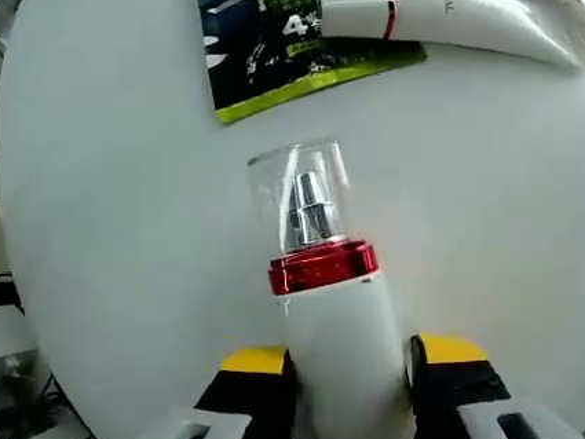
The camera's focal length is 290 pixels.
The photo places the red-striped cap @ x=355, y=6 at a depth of 11.0 centimeters.
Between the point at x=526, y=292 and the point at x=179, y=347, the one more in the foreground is the point at x=526, y=292.
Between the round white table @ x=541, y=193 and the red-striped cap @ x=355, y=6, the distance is 13.7 centimeters.
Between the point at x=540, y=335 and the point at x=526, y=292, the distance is 2.9 centimeters.
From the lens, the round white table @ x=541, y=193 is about 11.1 centimeters away.
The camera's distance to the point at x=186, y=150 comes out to 14.6 centimeters.
